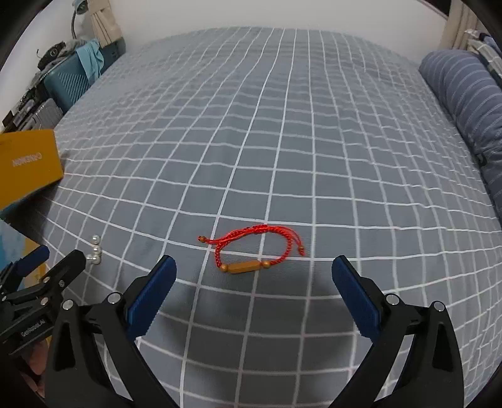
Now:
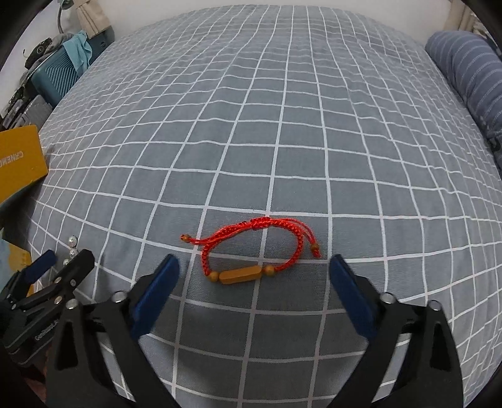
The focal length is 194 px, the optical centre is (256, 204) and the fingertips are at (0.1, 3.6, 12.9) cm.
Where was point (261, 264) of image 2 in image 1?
[260, 259]
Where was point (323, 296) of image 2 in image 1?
[307, 285]
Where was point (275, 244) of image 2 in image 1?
[271, 245]
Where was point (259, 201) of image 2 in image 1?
[259, 212]
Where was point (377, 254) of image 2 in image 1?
[351, 255]
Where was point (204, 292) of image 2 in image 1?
[215, 280]
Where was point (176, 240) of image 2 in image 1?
[194, 240]
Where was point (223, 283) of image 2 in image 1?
[231, 273]
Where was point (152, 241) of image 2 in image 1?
[173, 241]
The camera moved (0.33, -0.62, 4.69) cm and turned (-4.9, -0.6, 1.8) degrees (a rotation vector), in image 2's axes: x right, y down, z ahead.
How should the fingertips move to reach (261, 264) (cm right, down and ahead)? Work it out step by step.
Match in image 1: (260, 259)
Lens distortion: small
Corrected for the turn = (260, 259) rotated by (4.9, 0.6, -1.8) degrees = (263, 241)
Disparity in y = 241 - 264 = -23 px
Pixels from centre = 241 - 204 = 37 px
Depth = (focal length * move down - pixels from centre * move ahead) / disparity = (194 * (-0.62) - 37 * 4.69) / (-23) = (-120.28 - 173.53) / (-23) = -293.81 / (-23) = 12.8 cm
Right of the camera ≈ 0.4 cm
Down from the camera ≈ 4.1 cm
Offset = (right, down, depth) - fingertips = (0.4, 4.1, 12.8) - (0.1, 3.6, 12.9) = (0.3, 0.5, -0.1) cm
Is that point where the fingertips would close? yes
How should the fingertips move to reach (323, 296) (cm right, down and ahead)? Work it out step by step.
Match in image 1: (307, 285)
Lens distortion: too large to triangulate
Depth by eye ≈ 11.8 cm
Right of the camera ≈ 4.7 cm
Down from the camera ≈ 6.3 cm
Offset = (right, down, depth) - fingertips = (4.7, 6.3, 11.8) - (0.1, 3.6, 12.9) = (4.6, 2.7, -1.1) cm
Is that point where the fingertips would close? no
